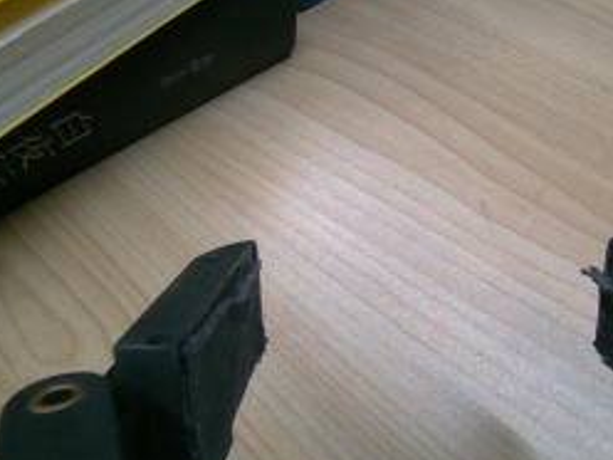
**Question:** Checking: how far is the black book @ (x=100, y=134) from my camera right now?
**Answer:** 0.163 meters

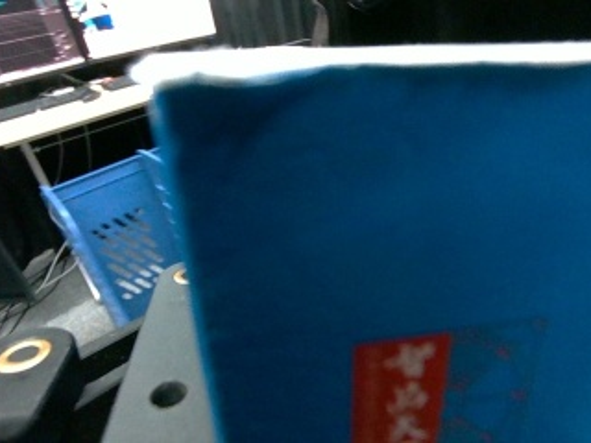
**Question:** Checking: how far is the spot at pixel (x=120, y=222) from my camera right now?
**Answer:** 0.371 meters

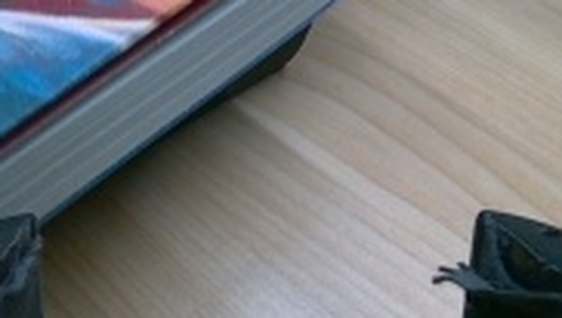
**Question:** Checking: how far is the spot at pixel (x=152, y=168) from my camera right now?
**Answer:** 0.184 meters

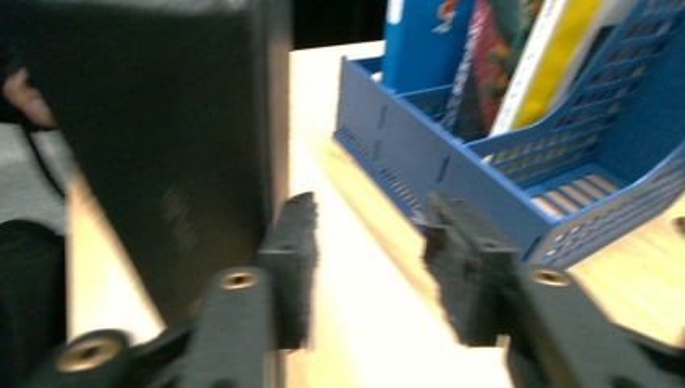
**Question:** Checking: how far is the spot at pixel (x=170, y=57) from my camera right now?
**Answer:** 0.057 meters

